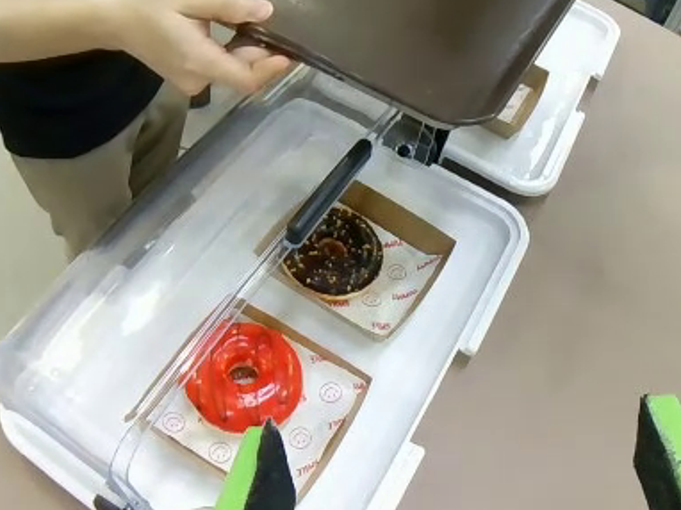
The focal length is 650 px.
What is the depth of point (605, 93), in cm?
86.5
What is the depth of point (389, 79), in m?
0.46
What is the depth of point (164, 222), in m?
0.56
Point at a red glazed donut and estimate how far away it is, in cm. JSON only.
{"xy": [245, 386], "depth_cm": 47.6}
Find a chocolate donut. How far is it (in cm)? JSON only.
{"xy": [339, 257], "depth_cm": 57.2}
